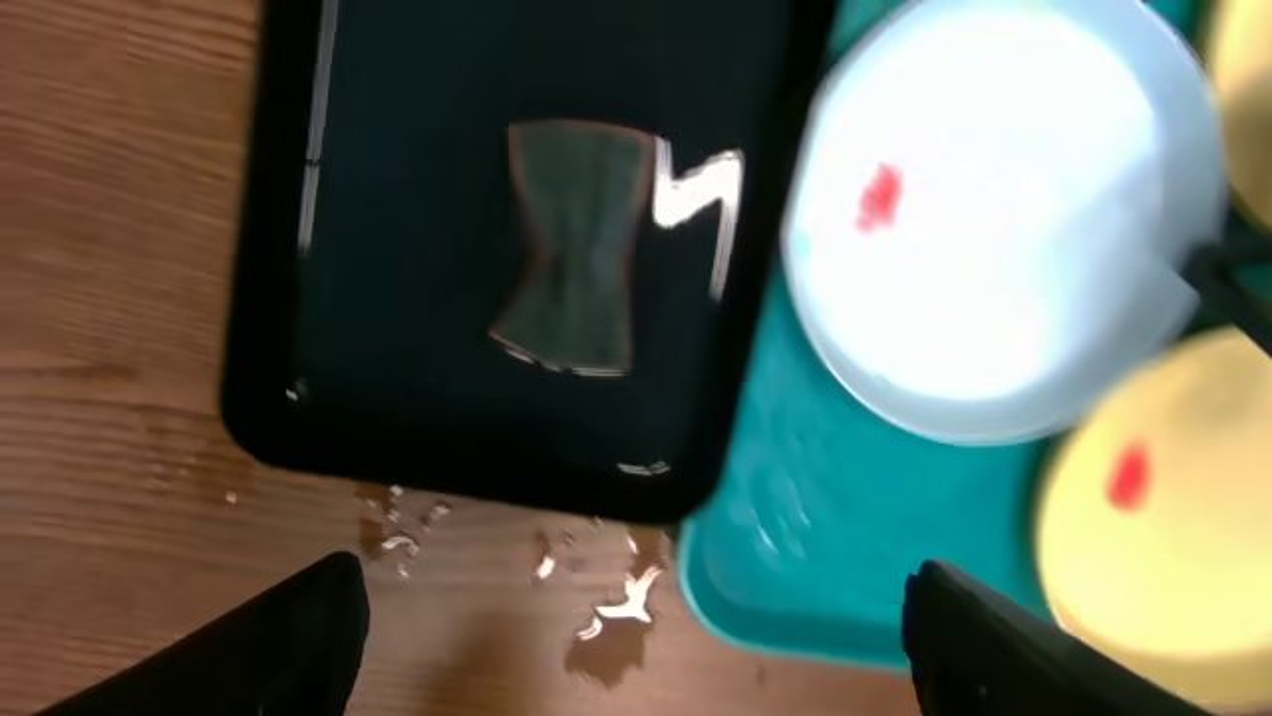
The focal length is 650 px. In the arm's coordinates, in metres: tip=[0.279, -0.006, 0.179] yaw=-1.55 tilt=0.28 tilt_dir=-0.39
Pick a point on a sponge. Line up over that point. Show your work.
Sponge: at (573, 243)
Going straight down, the gripper lands at: (589, 363)
Offset right in the picture ~ -0.005 m
Offset up in the picture ~ 0.046 m
Picture right, in the arm's axes = (cos(yaw), sin(yaw)) = (cos(-1.55), sin(-1.55)) = (0.021, -1.000)
Picture up, in the arm's axes = (-sin(yaw), cos(yaw)) = (1.000, 0.021)
Move = offset right * picture right + offset up * picture up = -0.005 * (0.021, -1.000) + 0.046 * (1.000, 0.021) = (0.046, 0.006) m
Target = tip + move = (0.279, -0.006) + (0.046, 0.006) = (0.325, 0.000) m
Length of the move = sqrt(0.046**2 + 0.006**2) = 0.046 m
Lined up before moving (within 0.02 m)? 0.046 >= 0.02, so no
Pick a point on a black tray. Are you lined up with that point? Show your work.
Black tray: at (398, 122)
Going straight down, the gripper lands at: (589, 363)
Offset right in the picture ~ -0.071 m
Offset up in the picture ~ 0.091 m
Picture right, in the arm's axes = (cos(yaw), sin(yaw)) = (cos(-1.55), sin(-1.55)) = (0.021, -1.000)
Picture up, in the arm's axes = (-sin(yaw), cos(yaw)) = (1.000, 0.021)
Move = offset right * picture right + offset up * picture up = -0.071 * (0.021, -1.000) + 0.091 * (1.000, 0.021) = (0.090, 0.073) m
Target = tip + move = (0.279, -0.006) + (0.090, 0.073) = (0.369, 0.067) m
Length of the move = sqrt(0.090**2 + 0.073**2) = 0.116 m
Lined up (within 0.02 m)? 0.116 >= 0.02, so no
